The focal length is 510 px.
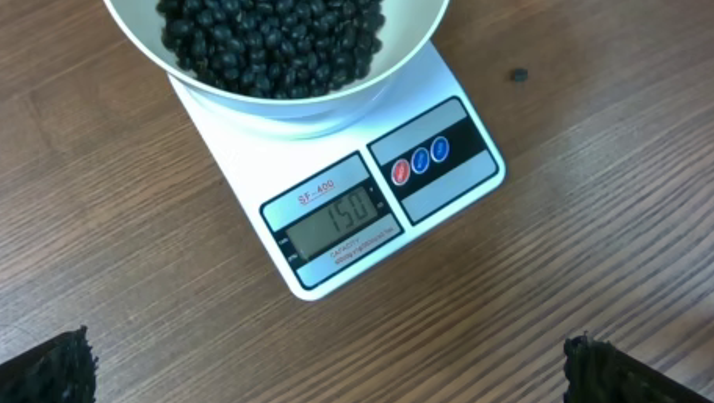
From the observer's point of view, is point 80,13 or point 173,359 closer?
point 173,359

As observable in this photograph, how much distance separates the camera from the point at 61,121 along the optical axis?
29.6 cm

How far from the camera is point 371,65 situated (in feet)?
0.93

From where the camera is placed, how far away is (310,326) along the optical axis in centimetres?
29.9

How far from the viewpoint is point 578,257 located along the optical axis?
1.096 ft

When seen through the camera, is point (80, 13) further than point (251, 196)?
Yes

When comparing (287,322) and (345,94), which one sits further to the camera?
(287,322)

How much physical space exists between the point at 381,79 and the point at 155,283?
0.17 metres

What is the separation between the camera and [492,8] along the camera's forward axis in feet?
1.17

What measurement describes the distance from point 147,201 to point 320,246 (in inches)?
4.17

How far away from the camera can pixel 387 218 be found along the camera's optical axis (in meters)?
0.30

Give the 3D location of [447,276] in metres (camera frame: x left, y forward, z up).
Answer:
(-0.055, 0.318, -0.046)

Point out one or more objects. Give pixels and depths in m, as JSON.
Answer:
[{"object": "grey display", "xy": [338, 218], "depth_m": 0.293}, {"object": "scale", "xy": [467, 174], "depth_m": 0.312}]

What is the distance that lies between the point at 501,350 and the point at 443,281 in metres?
0.05

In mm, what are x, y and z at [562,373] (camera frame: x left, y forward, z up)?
(-127, 319, -106)

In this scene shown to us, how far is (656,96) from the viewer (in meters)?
0.36

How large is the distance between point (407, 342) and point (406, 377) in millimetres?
20

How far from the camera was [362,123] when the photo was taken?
0.985 feet
